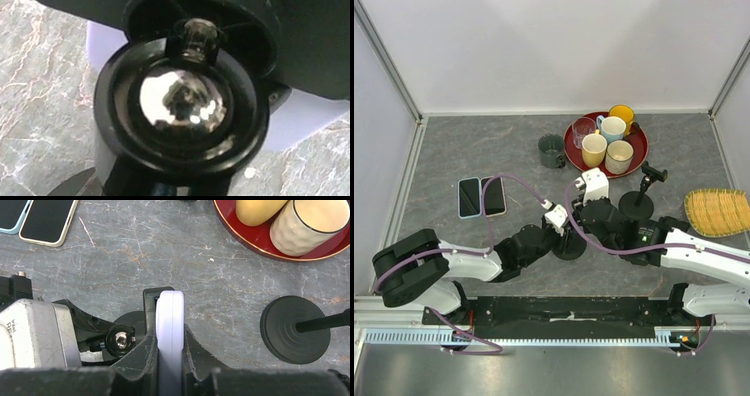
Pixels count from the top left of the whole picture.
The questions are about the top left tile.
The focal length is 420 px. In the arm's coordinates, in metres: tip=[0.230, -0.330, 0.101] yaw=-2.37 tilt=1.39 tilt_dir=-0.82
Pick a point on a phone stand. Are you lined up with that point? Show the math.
Phone stand: at (180, 104)
Spot straight below the gripper: (154, 173)
Offset right in the image: about -0.002 m
Offset up in the image: about -0.019 m (measured parallel to the ground, though from here the point appears above the landing spot)
Image right, in the arm's axes = (cos(yaw), sin(yaw)) = (cos(-2.37), sin(-2.37)) = (-0.717, -0.697)
Image up, in the arm's axes = (-sin(yaw), cos(yaw)) = (0.697, -0.717)
Move = offset right * image right + offset up * image up = -0.002 * (-0.717, -0.697) + (-0.019) * (0.697, -0.717) = (-0.012, 0.015) m
Target = tip + move = (0.230, -0.330) + (-0.012, 0.015) = (0.218, -0.315) m
Distance to move = sqrt((-0.012)^2 + 0.015^2) = 0.019 m
Lined up (within 0.02 m)? 0.019 < 0.02, so yes
